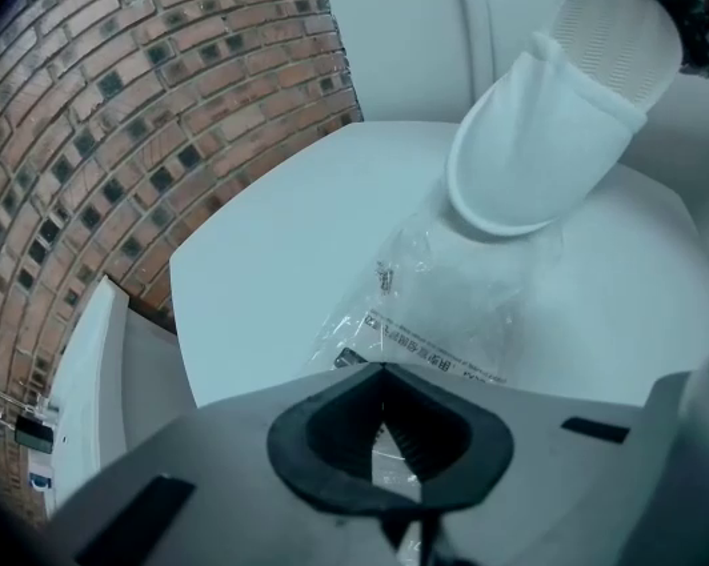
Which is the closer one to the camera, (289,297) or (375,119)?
(289,297)

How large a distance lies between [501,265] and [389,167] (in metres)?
0.222

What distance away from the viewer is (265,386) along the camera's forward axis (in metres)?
0.143

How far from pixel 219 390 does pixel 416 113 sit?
679 mm

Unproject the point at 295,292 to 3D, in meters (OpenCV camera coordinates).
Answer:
(-0.055, 0.009, 0.187)

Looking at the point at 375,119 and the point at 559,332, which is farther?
the point at 375,119

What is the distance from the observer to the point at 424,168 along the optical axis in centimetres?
24.5

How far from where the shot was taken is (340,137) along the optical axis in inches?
17.23

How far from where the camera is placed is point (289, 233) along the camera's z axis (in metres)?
0.246

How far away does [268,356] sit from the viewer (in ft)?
0.515

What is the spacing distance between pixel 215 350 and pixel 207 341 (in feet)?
0.066

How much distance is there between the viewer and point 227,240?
29.6 centimetres

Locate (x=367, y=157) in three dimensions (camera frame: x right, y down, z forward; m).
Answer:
(0.018, -0.221, 0.317)

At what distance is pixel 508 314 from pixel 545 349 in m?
0.034

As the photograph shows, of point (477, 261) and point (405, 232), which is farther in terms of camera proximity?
point (405, 232)

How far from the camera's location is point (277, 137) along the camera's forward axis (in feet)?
1.452

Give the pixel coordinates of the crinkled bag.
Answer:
(445, 306)

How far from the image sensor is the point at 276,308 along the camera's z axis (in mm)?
183

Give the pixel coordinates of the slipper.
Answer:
[537,147]
